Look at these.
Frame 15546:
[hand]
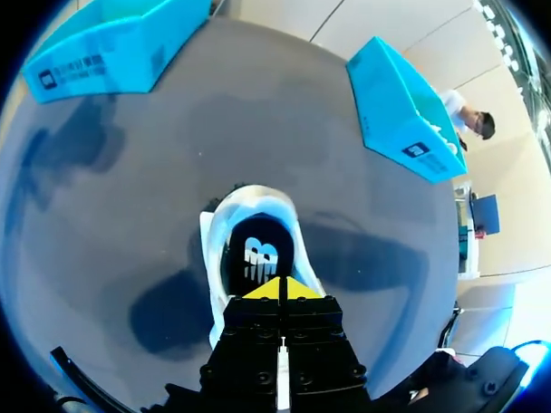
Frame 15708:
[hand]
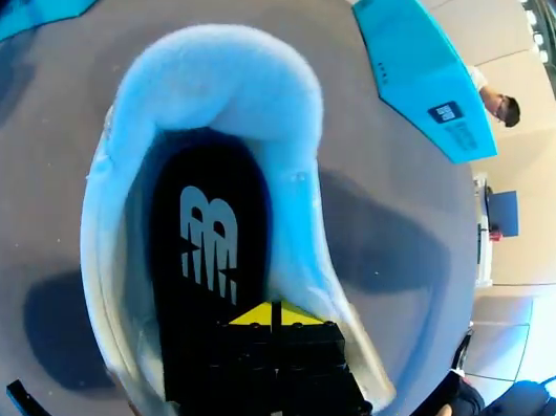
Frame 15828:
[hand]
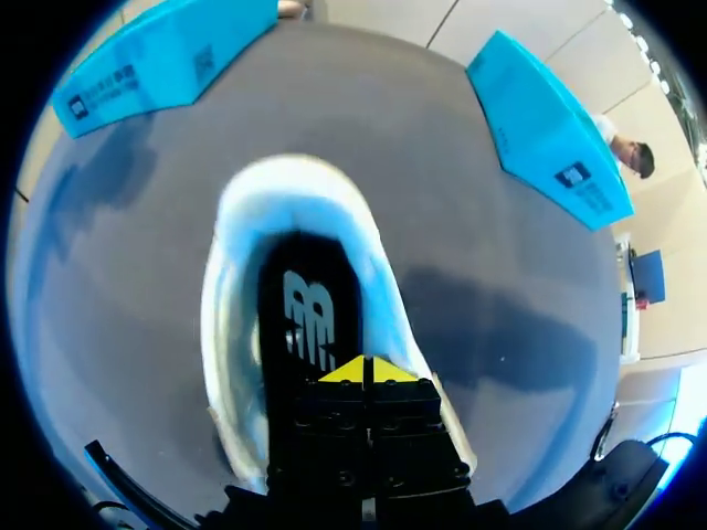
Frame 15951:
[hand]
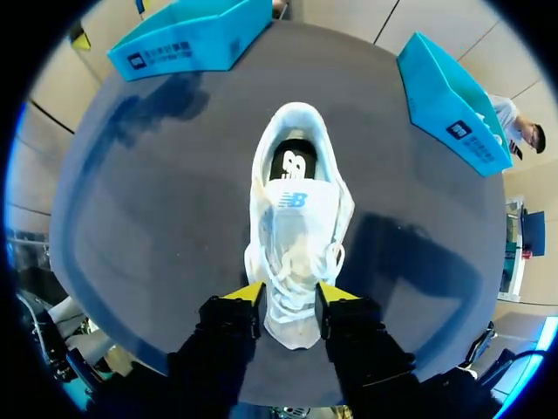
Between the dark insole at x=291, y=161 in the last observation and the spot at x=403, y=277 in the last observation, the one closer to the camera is the dark insole at x=291, y=161 in the last observation.
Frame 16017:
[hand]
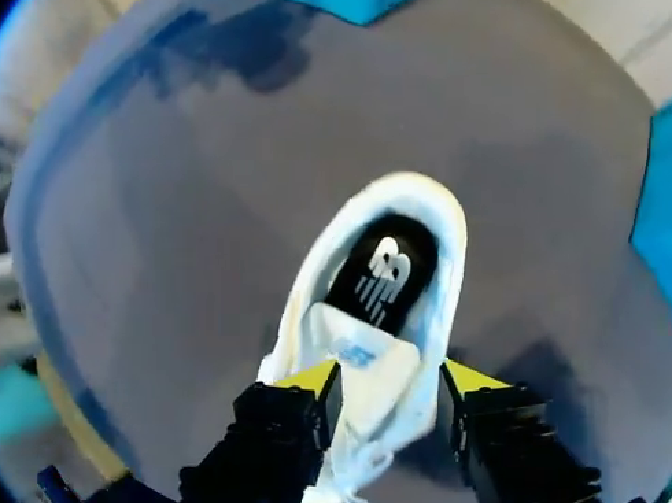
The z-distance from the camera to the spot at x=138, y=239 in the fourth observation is 226 millimetres.
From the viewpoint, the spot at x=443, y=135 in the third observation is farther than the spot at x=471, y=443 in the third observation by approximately 64 millimetres.
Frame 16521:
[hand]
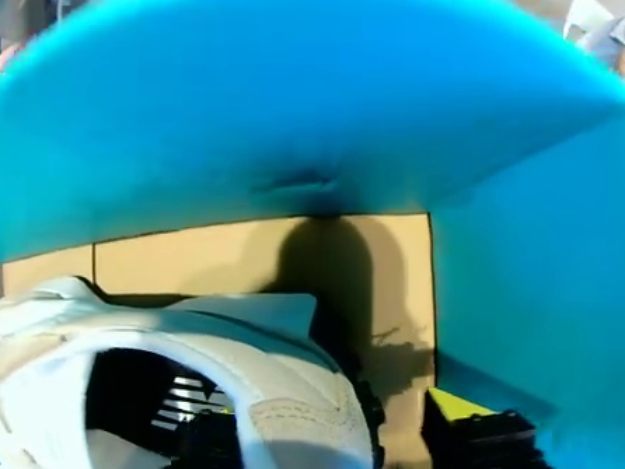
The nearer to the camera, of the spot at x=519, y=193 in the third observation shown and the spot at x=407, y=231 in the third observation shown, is the spot at x=407, y=231 in the third observation shown.
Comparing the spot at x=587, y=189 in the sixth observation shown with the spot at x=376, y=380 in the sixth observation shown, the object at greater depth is the spot at x=376, y=380 in the sixth observation shown.
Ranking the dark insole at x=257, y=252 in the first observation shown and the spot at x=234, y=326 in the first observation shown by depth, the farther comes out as the dark insole at x=257, y=252 in the first observation shown.
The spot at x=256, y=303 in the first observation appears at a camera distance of 80 millimetres.
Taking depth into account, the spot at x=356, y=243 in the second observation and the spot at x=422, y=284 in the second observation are 186 millimetres apart.
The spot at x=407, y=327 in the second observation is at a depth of 254 millimetres.
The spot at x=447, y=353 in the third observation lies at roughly 187 millimetres from the camera.
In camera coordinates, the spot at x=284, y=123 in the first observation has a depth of 285 millimetres.
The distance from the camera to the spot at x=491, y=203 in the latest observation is 105 millimetres.
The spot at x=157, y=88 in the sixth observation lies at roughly 49 millimetres from the camera.
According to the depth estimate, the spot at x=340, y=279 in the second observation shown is 195 millimetres from the camera.
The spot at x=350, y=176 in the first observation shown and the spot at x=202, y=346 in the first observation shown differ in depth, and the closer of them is the spot at x=202, y=346 in the first observation shown.
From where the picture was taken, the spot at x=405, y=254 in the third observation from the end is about 270 millimetres away.
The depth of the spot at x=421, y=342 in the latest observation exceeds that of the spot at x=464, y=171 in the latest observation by 52 millimetres.
